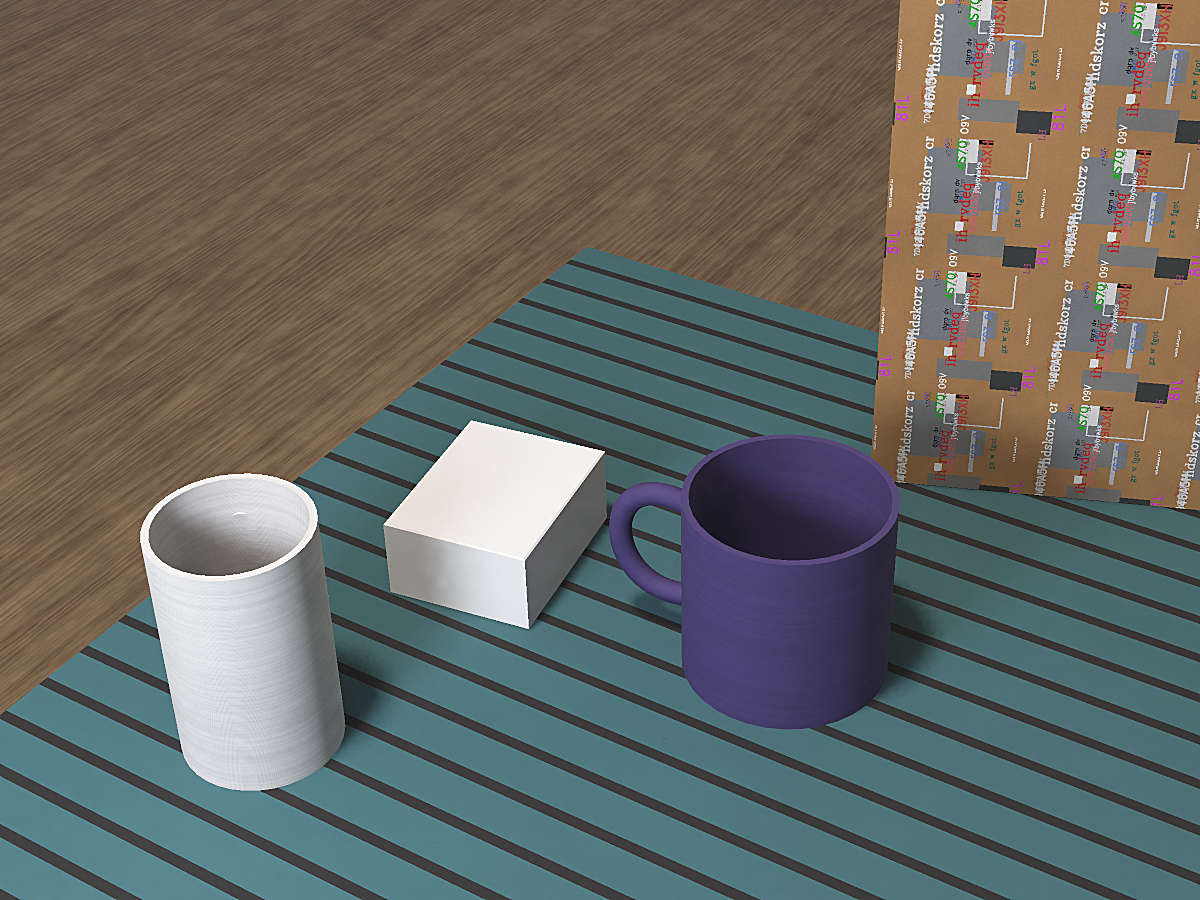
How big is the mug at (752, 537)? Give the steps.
Real size: about 11.9 cm
Endpoints: (738, 720), (760, 436)
Size in pixels = sqrt((760 - 738)^2 + (720 - 436)^2) = 285 px
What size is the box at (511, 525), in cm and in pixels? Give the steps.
Real size: about 8.5 cm
Endpoints: (406, 497), (586, 545)
Size in pixels = sqrt((586 - 406)^2 + (545 - 497)^2) = 186 px
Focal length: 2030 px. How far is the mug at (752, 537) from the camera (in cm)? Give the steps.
Distance = focal length * real size / size in pixels = 2030 * 11.9 / 285 = 84.8 cm
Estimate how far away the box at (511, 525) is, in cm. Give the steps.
Distance = focal length * real size / size in pixels = 2030 * 8.5 / 186 = 92.8 cm
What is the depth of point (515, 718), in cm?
84.2
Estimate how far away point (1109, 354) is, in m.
0.906
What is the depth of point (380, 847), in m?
0.785
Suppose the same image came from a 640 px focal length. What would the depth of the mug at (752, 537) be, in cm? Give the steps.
Distance = focal length * real size / size in pixels = 640 * 11.9 / 285 = 26.7 cm
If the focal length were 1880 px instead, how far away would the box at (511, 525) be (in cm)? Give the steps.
Distance = focal length * real size / size in pixels = 1880 * 8.5 / 186 = 85.9 cm
